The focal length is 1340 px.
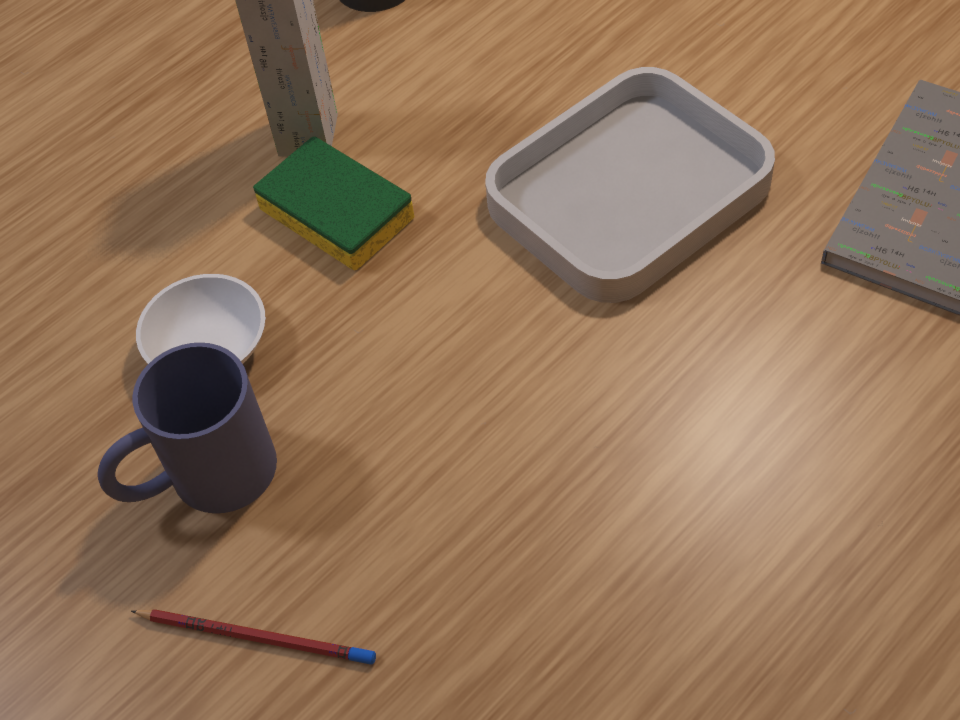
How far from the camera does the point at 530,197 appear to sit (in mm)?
943

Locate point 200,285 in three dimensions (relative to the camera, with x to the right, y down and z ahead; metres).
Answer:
(-0.187, -0.050, 0.895)

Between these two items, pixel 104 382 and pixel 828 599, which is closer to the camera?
pixel 828 599

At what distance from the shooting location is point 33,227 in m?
0.964

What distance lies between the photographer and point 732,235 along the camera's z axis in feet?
2.998

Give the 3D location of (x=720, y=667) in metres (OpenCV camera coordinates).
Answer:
(0.133, 0.170, 0.738)

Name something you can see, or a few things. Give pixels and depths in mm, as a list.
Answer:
- tray (629, 183): 944 mm
- bowl (202, 316): 899 mm

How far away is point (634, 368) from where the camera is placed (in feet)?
2.811

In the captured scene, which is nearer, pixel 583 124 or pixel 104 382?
pixel 104 382

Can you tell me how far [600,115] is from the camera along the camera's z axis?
3.215 feet

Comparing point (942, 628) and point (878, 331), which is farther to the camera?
point (878, 331)

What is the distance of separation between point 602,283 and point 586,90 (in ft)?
0.662

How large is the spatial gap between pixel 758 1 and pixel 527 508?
0.482 m

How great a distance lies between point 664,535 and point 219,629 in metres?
0.264

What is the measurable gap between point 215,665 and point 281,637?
1.61 inches

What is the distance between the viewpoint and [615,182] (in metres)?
0.945

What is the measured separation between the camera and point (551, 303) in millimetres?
891

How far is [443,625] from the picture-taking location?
0.764m
